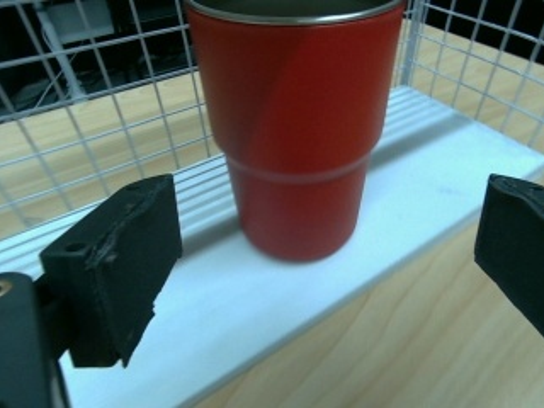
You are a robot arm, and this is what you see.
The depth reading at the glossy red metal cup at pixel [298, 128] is 14.5 centimetres.
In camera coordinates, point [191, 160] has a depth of 31.4 centimetres.
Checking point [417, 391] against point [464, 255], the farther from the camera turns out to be point [464, 255].
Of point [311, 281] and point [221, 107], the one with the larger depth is point [311, 281].
